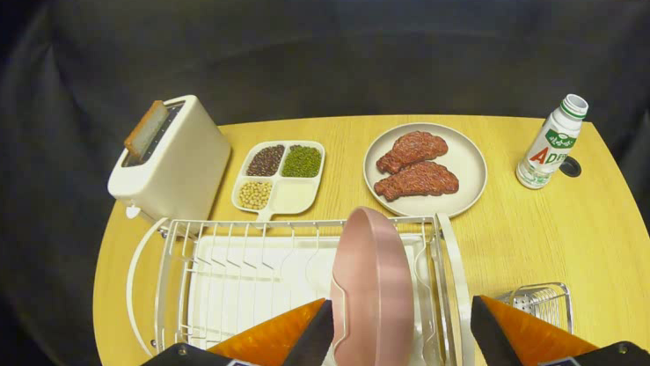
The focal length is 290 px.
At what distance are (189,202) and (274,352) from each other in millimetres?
402

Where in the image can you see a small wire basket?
(542, 301)

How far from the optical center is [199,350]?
80 millimetres

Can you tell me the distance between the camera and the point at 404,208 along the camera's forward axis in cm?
41.7

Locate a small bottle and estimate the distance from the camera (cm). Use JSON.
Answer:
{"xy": [553, 142], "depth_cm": 29.8}

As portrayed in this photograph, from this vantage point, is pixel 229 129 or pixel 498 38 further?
pixel 229 129

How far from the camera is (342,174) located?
0.489 metres

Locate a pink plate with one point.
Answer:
(372, 301)

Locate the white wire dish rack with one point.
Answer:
(221,283)

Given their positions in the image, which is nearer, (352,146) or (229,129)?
(352,146)

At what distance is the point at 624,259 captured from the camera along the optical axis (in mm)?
256

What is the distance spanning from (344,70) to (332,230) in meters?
0.338

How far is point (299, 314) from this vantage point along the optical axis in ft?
0.425

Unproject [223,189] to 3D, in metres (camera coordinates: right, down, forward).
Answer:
(-0.194, 0.013, 0.527)

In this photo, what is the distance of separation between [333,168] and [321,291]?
0.789 ft

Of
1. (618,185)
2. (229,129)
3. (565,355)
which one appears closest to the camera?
(565,355)

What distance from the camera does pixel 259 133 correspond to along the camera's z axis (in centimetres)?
61.1

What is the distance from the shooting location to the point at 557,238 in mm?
326

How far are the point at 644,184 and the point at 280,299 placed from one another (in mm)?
966

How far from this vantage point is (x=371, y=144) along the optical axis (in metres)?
0.478

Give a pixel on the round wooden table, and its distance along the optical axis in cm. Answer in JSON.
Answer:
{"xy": [581, 239], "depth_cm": 30.9}

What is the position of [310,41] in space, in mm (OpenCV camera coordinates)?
(-44, -287, 464)

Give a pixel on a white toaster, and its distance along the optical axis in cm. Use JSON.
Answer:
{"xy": [172, 156], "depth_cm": 40.0}
